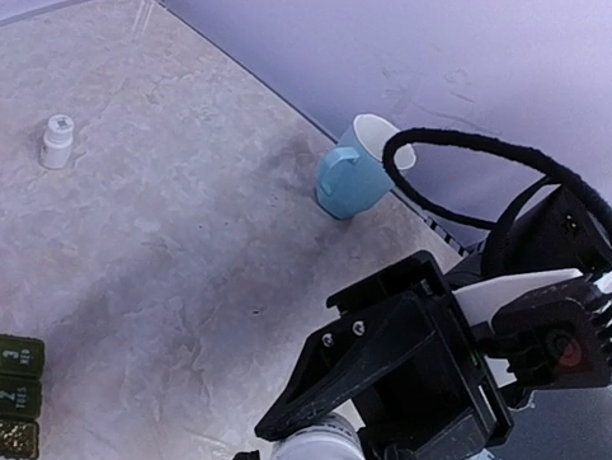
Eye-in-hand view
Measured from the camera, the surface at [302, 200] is 53 cm away.
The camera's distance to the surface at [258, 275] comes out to 44 cm.
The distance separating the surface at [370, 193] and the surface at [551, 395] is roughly 39 cm.
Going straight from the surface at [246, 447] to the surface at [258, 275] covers 17 cm.
